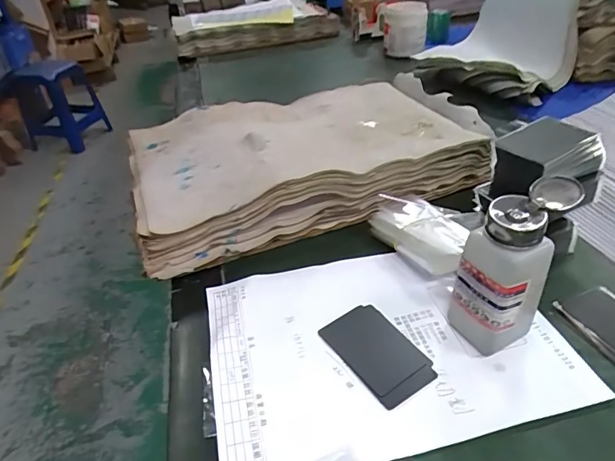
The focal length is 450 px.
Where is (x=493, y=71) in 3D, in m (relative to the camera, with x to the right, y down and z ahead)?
(0.321, -0.273, 0.769)

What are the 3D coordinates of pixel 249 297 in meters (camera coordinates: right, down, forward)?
(-0.057, 0.066, 0.439)

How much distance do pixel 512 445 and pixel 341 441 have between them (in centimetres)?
12.0

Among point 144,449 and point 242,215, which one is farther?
point 144,449

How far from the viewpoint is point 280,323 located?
415 mm

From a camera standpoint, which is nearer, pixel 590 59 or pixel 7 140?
pixel 590 59

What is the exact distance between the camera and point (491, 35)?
3.573ft

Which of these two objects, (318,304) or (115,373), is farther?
(115,373)

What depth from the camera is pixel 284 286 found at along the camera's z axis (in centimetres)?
45.7

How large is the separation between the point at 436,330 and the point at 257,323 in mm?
161

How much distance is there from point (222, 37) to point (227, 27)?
0.192 ft

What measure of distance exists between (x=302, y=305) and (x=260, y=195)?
0.123 metres

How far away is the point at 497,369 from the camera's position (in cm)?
36.4

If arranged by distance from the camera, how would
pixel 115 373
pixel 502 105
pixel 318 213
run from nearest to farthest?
pixel 318 213, pixel 502 105, pixel 115 373

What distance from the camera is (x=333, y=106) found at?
663 millimetres

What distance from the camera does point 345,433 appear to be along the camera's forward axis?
0.327 meters

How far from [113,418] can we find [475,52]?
1.339 m

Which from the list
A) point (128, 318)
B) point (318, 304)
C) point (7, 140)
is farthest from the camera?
point (7, 140)

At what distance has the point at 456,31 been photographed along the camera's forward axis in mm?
1252

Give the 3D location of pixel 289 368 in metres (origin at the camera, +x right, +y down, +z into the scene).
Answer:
(-0.015, 0.116, 0.376)

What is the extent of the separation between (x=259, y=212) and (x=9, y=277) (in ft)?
5.400

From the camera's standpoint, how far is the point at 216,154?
0.533m

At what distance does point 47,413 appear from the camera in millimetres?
1233
